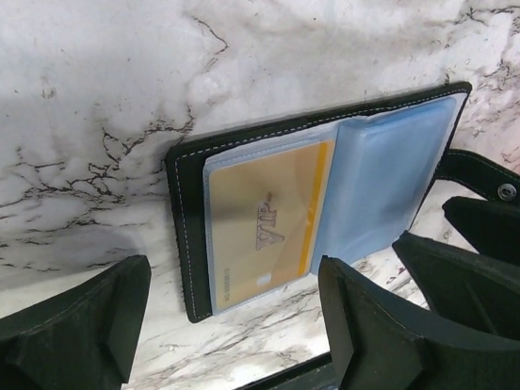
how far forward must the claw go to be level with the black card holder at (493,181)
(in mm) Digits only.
64
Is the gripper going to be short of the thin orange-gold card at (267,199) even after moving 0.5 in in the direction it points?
Yes
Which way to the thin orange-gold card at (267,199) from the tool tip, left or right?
right
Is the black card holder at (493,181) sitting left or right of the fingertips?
right
